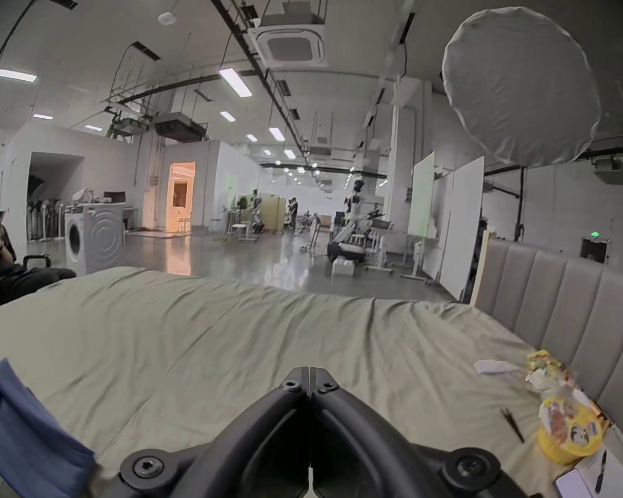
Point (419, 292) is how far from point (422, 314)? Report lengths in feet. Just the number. 7.7
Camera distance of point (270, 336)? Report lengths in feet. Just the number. 2.0
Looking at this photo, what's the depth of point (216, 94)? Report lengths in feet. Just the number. 19.6
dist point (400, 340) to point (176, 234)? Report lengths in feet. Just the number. 21.9
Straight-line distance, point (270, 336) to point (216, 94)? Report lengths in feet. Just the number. 26.1
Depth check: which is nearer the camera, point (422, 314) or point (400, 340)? point (400, 340)
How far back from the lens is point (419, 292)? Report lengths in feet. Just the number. 9.6
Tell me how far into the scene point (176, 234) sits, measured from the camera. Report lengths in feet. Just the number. 19.4
